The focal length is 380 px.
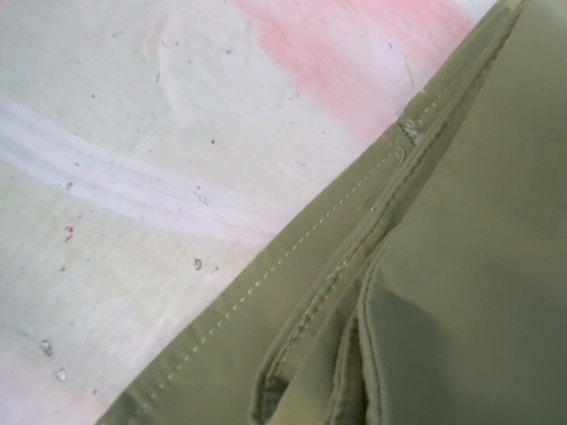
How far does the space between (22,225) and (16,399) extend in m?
0.051

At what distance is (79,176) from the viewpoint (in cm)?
14.8

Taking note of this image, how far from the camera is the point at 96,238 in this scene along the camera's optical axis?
0.140 metres

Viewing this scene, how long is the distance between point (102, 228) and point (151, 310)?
0.032 meters

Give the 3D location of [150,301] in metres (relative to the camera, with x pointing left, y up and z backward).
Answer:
(0.041, -0.027, -0.130)

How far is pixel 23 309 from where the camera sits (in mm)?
134

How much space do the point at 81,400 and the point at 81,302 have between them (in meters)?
0.028

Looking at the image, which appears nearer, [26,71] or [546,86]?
[546,86]

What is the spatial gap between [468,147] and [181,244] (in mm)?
105

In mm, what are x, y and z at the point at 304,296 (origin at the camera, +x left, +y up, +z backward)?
(-7, -26, -121)

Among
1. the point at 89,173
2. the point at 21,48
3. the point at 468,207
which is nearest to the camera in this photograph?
the point at 468,207

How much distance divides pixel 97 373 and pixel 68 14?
0.416 ft

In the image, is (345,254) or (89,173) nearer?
(345,254)

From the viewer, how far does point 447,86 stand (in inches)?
5.72

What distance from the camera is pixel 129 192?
5.70 inches

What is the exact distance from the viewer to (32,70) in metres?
0.165

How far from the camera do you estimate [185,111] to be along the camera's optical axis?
154mm

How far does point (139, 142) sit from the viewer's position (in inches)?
5.95

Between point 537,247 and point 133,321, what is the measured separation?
0.132 m

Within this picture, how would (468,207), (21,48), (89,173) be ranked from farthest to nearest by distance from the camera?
1. (21,48)
2. (89,173)
3. (468,207)

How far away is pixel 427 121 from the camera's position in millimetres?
140

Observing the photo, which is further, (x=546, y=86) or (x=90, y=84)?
(x=90, y=84)

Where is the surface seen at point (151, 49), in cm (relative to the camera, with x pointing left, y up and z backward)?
(4.7, 5.6, -16.5)
